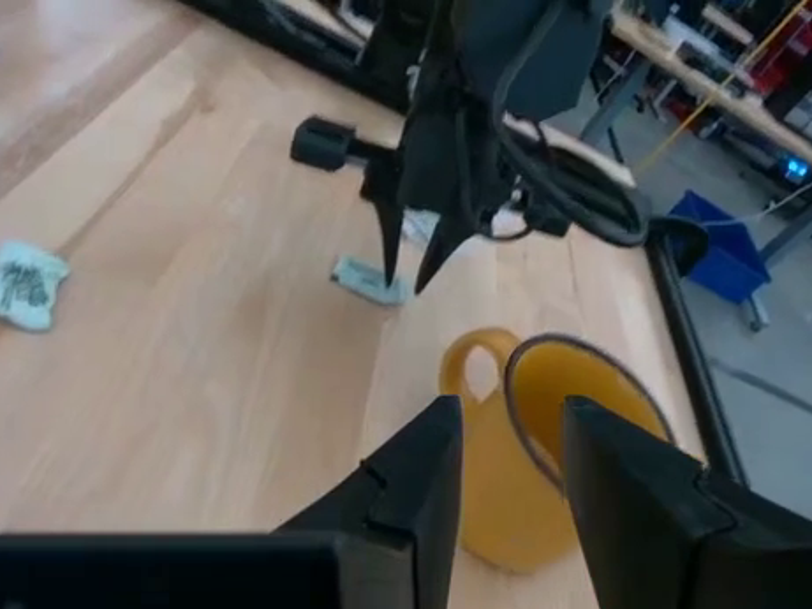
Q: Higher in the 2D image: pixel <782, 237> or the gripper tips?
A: pixel <782, 237>
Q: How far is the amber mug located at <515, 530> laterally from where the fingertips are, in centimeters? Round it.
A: right 2 centimeters
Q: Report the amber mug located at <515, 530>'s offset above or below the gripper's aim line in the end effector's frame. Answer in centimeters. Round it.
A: down 14 centimeters
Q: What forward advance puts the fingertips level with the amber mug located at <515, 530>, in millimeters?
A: 135 millimeters
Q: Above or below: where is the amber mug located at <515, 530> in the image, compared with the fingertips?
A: below
